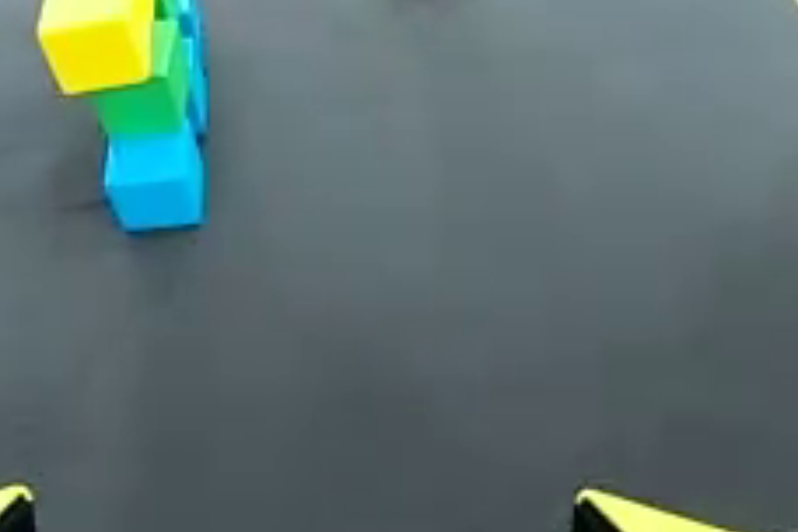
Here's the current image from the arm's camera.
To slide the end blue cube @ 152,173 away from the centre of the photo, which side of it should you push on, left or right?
right
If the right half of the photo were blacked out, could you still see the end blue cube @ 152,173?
yes
